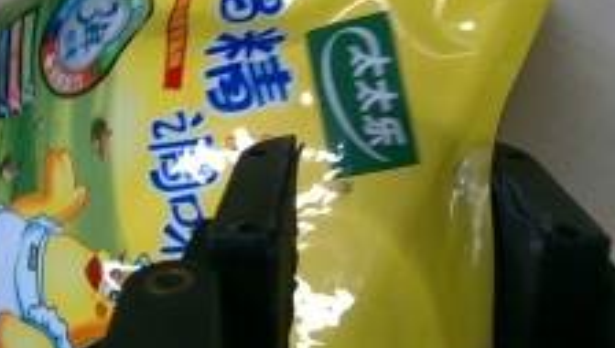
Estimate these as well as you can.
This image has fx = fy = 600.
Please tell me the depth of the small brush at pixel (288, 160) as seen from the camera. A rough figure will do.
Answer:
The camera can't see the small brush from here.
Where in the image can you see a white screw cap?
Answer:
I don't see the white screw cap anywhere in the frame.
Is the separation between the pouch at pixel (358, 4) and the camera under 0.05 m?
Answer:
No
